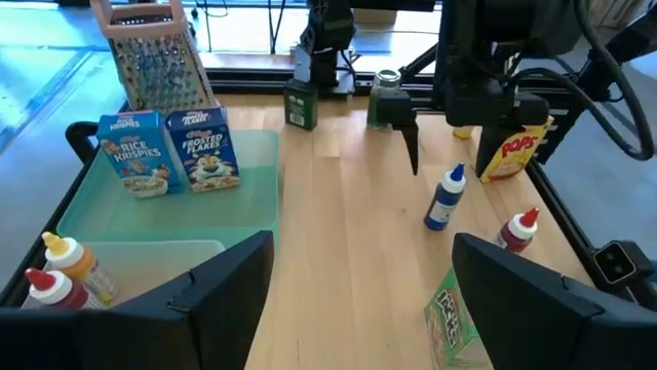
Keeping the gripper fixed, does the blue-capped bottle need to slide rightward to come in line with it? Yes or no?
=> No
Is the box located at [133, 138] past the 70 centimeters mark from the gripper's fingertips when measured in a straight line? Yes or no?
=> No
If the lid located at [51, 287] were moved to the right, would it end up farther from the gripper? Yes or no?
=> No
In the displayed image, does the blue-capped bottle lie down or up relative to the lid?
=> Up
